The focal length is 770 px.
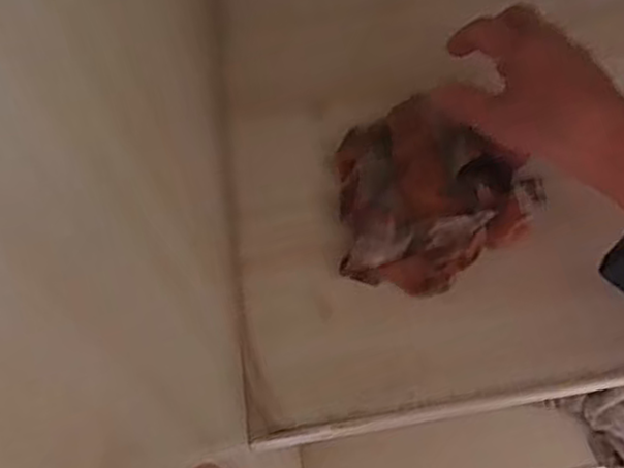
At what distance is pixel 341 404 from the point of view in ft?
1.546

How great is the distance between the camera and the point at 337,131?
21.93 inches

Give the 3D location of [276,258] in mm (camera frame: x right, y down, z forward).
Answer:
(-22, 16, 509)

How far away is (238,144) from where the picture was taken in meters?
0.554

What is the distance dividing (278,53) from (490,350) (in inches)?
10.93

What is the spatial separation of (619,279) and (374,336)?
15.1cm

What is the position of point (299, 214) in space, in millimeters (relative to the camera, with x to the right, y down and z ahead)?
(-8, -14, 522)

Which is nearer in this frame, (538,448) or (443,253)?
(443,253)

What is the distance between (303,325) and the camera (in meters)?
0.489

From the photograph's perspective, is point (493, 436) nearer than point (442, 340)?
No

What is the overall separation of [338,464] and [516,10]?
1.875 ft

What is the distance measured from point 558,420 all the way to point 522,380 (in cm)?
42.1

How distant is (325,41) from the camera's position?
24.24 inches

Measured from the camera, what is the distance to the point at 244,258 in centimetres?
51.1

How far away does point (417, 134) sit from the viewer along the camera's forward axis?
0.510 metres

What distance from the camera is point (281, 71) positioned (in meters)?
0.588

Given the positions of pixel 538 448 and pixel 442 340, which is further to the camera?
pixel 538 448

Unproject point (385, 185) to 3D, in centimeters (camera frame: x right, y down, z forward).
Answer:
(4.9, -3.2, 49.7)

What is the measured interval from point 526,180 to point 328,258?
0.139 meters

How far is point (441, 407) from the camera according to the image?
0.473 metres

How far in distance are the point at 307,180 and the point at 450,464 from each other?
0.484 meters
